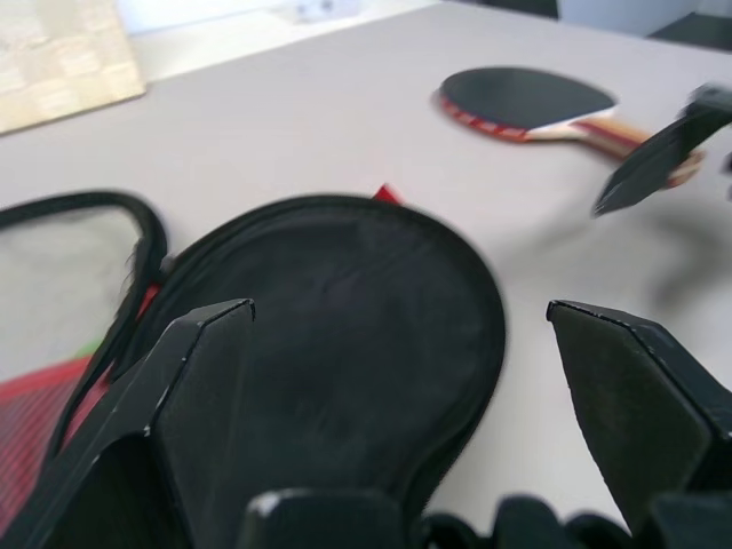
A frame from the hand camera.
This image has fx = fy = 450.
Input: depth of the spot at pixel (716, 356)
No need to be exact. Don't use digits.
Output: twenty-two centimetres
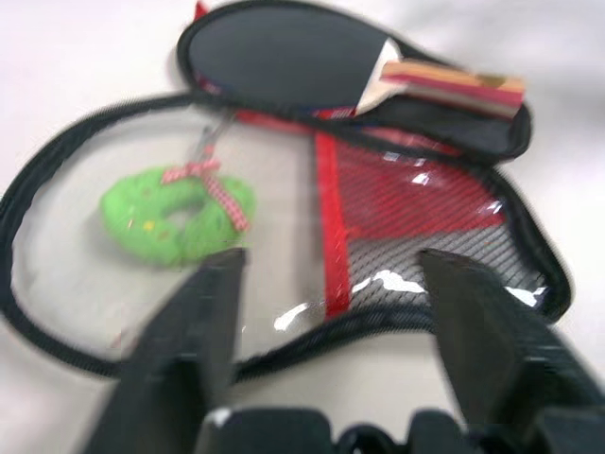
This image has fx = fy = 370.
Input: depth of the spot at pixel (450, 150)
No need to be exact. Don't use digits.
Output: twenty-three centimetres
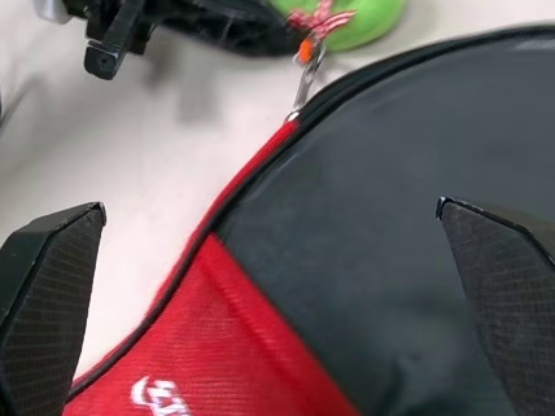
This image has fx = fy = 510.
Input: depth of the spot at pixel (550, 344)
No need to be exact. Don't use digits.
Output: eight centimetres
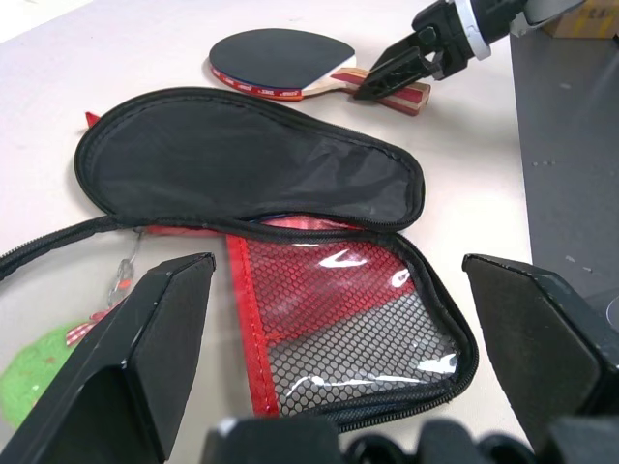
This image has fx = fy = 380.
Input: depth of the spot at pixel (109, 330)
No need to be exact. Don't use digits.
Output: six centimetres
